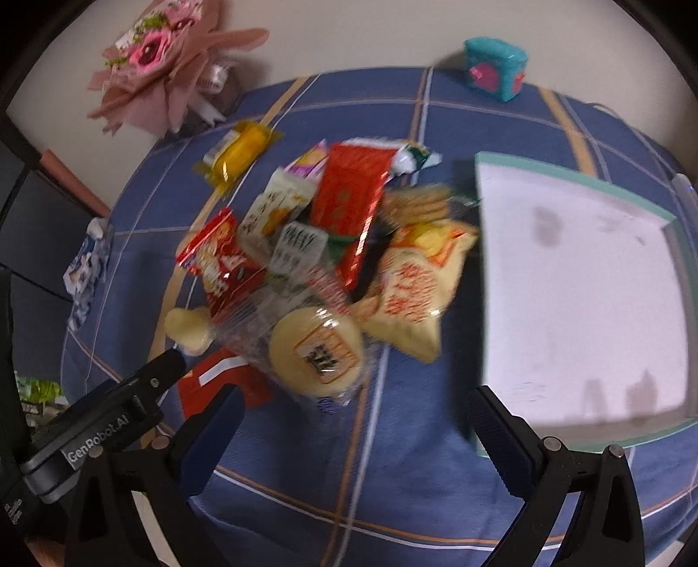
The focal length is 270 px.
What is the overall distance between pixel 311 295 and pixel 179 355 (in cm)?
9.4

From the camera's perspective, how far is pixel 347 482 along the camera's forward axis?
157 millimetres

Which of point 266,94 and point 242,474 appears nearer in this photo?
point 242,474

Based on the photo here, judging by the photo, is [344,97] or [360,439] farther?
[344,97]

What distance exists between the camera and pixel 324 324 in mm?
143

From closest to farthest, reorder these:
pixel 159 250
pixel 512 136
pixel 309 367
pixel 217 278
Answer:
pixel 309 367 < pixel 217 278 < pixel 512 136 < pixel 159 250

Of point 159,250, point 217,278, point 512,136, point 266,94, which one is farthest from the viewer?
point 266,94

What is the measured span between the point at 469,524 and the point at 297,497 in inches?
4.95

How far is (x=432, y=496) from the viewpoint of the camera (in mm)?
142

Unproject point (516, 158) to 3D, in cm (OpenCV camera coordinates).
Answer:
(14.2, -12.9, 17.6)

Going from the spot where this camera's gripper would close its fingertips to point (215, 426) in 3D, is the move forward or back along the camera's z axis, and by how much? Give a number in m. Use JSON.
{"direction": "back", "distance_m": 0.053}

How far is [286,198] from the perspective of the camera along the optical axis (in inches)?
8.49

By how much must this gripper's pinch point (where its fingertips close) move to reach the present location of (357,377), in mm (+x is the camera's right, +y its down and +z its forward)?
(1, 4, 22)

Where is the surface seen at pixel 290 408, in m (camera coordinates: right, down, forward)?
(-0.046, 0.074, 0.183)

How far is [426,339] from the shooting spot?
0.14m

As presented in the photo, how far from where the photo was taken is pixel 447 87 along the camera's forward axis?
26.9cm

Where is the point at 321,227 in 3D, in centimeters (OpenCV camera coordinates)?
(-2.4, -6.1, 19.6)

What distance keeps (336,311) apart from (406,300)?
0.04 m

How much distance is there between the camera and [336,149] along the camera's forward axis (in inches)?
7.49

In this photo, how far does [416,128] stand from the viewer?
0.24 metres

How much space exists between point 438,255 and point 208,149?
1.331 feet

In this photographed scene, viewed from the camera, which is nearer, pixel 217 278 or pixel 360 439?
pixel 360 439

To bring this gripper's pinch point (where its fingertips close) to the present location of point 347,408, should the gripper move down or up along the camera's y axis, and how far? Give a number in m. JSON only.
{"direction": "down", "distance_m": 0.033}

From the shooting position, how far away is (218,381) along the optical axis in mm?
178

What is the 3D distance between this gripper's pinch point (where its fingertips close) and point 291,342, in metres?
0.04

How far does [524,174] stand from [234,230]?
0.27 meters

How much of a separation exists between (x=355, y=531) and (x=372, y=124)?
1.290 ft
